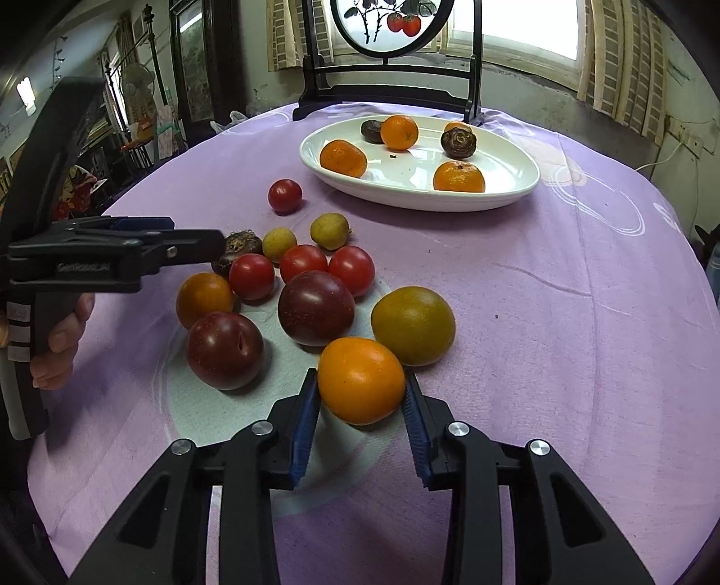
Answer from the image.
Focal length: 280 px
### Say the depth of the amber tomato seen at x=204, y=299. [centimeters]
The camera is 13.8 cm from the amber tomato seen at x=204, y=299.

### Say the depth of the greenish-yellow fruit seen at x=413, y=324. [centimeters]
The camera is 11.9 cm from the greenish-yellow fruit seen at x=413, y=324.

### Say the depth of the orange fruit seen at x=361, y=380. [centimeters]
The camera is 9.8 cm from the orange fruit seen at x=361, y=380.

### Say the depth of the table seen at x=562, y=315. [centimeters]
The camera is 14.9 cm from the table seen at x=562, y=315.

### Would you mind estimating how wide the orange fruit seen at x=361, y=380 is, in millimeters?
Approximately 35 mm.

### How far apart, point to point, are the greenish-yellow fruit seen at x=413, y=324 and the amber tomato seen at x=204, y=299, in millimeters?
Best guess: 113 mm.

